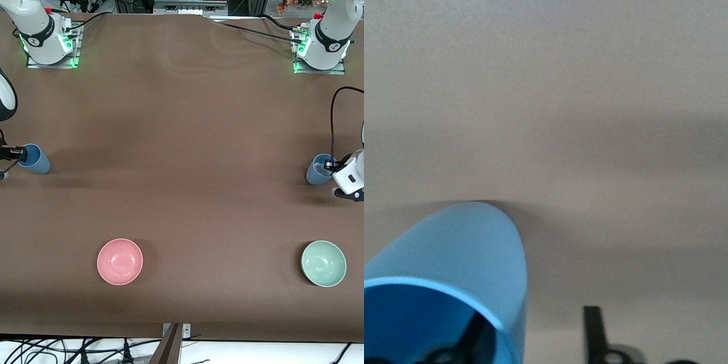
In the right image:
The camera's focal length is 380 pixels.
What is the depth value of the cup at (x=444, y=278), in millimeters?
Roughly 133 mm from the viewpoint.
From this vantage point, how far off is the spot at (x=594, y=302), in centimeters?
24.8 cm, roughly.
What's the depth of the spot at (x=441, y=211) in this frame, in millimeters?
That's 217 mm.
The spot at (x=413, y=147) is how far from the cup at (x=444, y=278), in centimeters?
11.1 cm
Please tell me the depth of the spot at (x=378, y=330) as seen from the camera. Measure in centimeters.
That's 17.6 cm.
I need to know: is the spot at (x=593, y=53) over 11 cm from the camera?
yep
